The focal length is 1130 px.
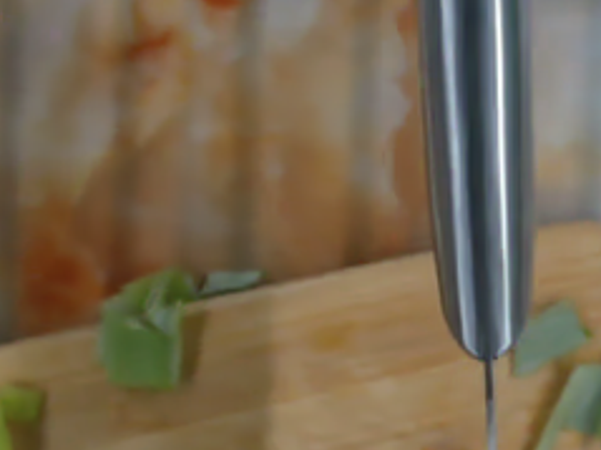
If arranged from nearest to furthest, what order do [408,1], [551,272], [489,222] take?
[489,222]
[551,272]
[408,1]

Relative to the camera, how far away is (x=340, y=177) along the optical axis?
40.0cm

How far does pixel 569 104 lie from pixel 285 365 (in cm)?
13.2

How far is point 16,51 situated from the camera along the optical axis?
417mm

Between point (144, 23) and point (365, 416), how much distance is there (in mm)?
154

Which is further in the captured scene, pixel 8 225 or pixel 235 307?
pixel 8 225

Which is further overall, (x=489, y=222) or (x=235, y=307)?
(x=235, y=307)

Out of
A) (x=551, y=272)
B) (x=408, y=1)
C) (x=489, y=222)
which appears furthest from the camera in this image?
(x=408, y=1)

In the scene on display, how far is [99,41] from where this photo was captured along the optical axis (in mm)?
413

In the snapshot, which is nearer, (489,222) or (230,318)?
(489,222)

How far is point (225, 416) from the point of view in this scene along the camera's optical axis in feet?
1.263

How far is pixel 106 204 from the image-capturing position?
0.411 m

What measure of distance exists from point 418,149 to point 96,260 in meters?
0.117

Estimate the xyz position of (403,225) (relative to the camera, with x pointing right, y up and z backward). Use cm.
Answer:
(3.5, 0.0, -39.6)

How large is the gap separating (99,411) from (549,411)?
0.149 m

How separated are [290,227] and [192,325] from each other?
0.157 feet

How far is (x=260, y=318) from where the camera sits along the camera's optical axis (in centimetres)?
38.4

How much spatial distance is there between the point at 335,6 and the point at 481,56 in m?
0.249

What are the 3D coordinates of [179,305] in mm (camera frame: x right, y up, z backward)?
(-39, -27, -385)

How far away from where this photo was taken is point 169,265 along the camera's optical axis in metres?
0.407

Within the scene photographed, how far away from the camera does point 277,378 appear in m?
0.383

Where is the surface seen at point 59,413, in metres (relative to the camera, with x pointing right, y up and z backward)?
(-0.078, -0.063, -0.392)

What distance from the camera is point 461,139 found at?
0.161m
